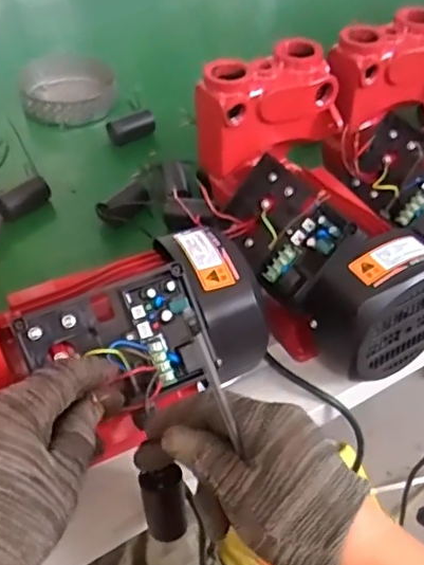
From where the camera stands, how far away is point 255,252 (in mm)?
537

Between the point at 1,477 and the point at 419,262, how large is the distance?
1.103 feet

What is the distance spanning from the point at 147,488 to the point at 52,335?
12.6 cm

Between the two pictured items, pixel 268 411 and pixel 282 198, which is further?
pixel 282 198

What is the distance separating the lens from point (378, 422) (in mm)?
1322

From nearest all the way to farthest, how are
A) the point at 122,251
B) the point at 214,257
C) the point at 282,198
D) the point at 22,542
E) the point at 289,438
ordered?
the point at 22,542 → the point at 289,438 → the point at 214,257 → the point at 282,198 → the point at 122,251

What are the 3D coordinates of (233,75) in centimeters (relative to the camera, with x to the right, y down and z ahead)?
(1.8, -17.1, 52.0)

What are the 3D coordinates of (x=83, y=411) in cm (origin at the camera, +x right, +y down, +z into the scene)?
(-7.8, 7.8, 36.7)

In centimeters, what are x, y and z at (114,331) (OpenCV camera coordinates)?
(-7.0, 3.6, 43.9)

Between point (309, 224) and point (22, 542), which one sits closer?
point (22, 542)

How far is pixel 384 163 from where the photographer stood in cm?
59.9

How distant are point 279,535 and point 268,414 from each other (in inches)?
2.58

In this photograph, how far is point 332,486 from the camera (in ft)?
1.06

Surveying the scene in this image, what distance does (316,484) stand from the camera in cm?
32.0

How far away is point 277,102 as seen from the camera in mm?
522

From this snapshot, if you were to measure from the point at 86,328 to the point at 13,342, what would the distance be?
0.165 ft

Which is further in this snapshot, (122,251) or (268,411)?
(122,251)

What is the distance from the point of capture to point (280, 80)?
525mm

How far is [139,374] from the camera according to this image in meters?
0.43

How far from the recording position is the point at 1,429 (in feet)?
1.00

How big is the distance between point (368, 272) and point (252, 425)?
0.603ft

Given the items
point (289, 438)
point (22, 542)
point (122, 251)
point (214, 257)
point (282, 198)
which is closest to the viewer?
point (22, 542)

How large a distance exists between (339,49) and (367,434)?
0.97 metres
